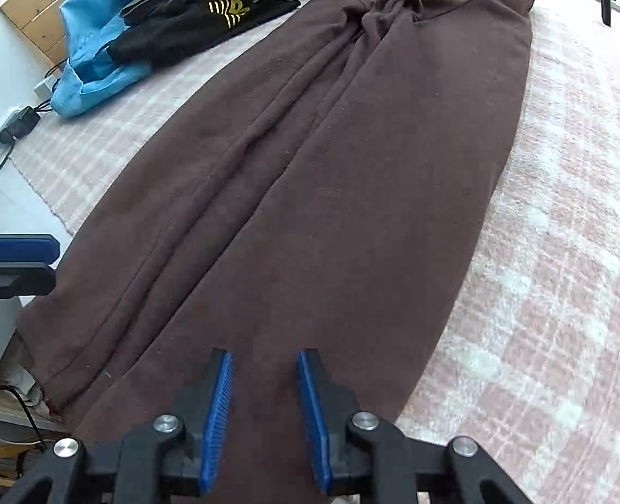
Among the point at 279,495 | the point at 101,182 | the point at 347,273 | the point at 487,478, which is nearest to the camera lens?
the point at 487,478

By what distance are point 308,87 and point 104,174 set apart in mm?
186

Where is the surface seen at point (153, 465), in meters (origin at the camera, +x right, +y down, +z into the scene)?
(-0.032, 0.046, 0.056)

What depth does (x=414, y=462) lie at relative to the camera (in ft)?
0.224

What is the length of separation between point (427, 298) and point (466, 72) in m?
0.160

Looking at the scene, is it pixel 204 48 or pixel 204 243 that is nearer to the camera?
pixel 204 243

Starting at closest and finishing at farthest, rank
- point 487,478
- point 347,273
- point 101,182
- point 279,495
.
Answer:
point 487,478, point 279,495, point 347,273, point 101,182

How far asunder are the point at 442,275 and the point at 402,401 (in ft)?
0.177

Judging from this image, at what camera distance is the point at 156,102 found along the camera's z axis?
11.06 inches

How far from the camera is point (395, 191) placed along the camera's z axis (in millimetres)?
149

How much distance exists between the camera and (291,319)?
13.1 centimetres

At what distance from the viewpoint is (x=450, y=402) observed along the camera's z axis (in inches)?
4.62

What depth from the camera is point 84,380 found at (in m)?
0.136

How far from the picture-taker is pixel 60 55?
1.532 feet

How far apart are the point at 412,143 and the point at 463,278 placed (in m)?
0.072

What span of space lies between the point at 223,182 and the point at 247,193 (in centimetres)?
1.7

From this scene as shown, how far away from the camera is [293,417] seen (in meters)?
0.114

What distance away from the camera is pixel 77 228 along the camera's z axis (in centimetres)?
22.3

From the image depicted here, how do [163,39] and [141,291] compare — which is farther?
[163,39]

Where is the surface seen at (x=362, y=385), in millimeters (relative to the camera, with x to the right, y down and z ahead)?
(21, 49, 118)

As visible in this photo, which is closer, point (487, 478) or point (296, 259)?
point (487, 478)

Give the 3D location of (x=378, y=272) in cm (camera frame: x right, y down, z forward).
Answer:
(2.8, 0.8, 13.5)

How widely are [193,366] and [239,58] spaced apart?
0.222 m
